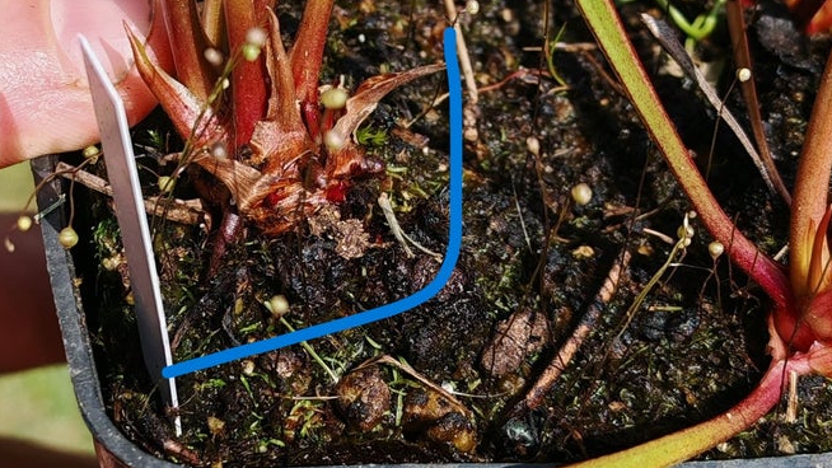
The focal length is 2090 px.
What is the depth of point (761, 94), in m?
0.272
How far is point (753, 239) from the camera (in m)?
0.258
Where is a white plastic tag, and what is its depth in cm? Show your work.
Position in the image: (129, 223)
Edge pixels: (85, 42), (178, 419)
Span in the image = sqrt((178 - 85)^2 + (419 - 42)^2) = 388 px
Real span: about 4.3 cm
Distance from the camera = focal length * real span / span in the image = 2090 * 4.3 / 388 = 23.2 cm
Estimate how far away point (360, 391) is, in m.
0.245
